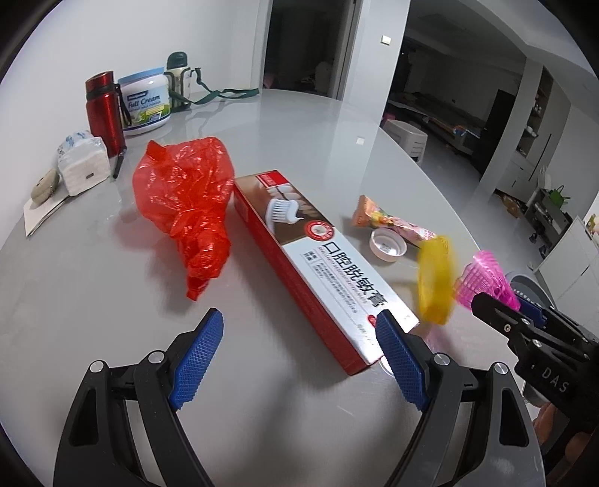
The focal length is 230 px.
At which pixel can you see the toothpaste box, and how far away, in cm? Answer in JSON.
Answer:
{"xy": [318, 262], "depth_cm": 16.4}

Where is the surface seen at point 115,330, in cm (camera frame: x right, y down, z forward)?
(-15.0, 6.5, 13.4)

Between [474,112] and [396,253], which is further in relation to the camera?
[474,112]

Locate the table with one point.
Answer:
(94, 285)

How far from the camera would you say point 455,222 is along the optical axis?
0.31 meters

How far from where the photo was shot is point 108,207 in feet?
0.74

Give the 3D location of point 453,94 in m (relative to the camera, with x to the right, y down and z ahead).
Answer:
(3.729, -3.799, 3.640)

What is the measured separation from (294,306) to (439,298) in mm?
118

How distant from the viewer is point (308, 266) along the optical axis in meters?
0.16

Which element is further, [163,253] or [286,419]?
[163,253]

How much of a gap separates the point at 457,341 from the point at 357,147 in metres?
0.40

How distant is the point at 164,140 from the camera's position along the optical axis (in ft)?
1.23

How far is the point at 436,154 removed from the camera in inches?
117.37

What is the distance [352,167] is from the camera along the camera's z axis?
14.23 inches

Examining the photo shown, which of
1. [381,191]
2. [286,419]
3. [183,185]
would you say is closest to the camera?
[286,419]

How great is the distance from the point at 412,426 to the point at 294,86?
448.9cm

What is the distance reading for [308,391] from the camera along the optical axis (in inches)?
5.32

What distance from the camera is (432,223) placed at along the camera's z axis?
0.955 feet

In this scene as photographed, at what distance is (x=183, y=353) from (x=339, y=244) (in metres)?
0.14
